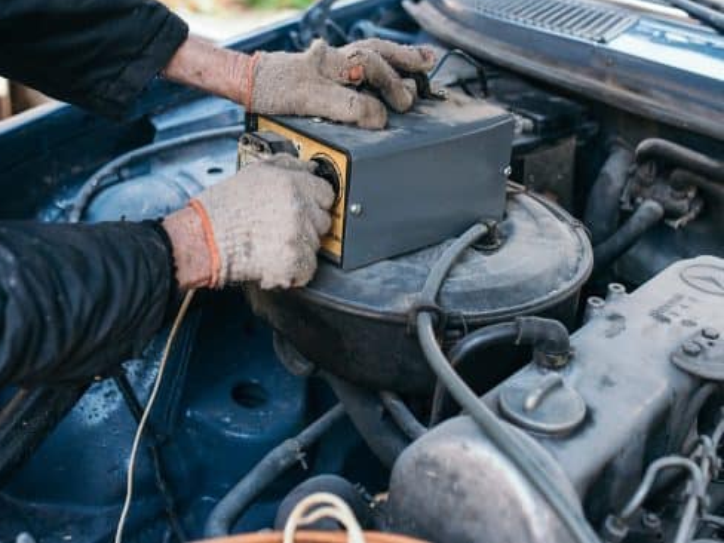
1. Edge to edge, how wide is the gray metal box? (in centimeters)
It's about 12 cm across.
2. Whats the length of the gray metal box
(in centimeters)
Around 23 cm long.
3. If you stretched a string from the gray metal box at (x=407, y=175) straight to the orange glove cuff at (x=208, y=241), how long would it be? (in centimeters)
Somewhere around 19 cm.
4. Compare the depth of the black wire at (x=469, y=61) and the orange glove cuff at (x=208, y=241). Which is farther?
The black wire is further.
